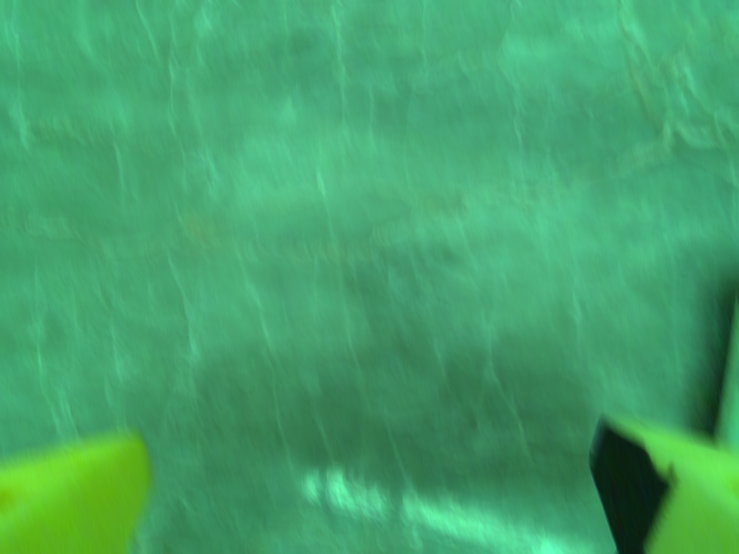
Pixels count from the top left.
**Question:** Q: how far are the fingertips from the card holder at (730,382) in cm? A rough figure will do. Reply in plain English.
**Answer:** roughly 9 cm

